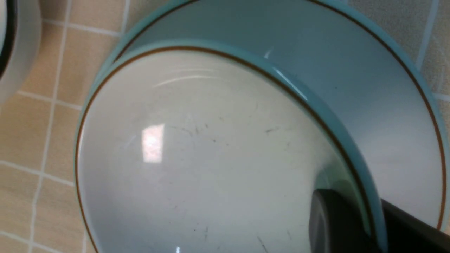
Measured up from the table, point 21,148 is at 0.0 cm.
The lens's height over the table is 16.3 cm.
